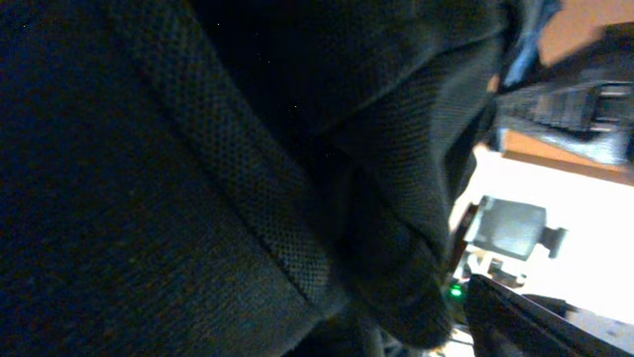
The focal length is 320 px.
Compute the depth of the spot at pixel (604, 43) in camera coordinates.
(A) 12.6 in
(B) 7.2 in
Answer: B
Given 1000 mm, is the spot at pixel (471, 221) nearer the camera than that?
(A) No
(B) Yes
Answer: B
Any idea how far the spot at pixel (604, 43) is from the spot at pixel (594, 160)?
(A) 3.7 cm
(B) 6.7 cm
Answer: B
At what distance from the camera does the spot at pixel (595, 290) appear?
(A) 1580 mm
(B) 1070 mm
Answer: A
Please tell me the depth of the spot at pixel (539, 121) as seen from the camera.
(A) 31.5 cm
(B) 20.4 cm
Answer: B
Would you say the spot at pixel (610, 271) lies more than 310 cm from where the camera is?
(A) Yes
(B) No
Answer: B
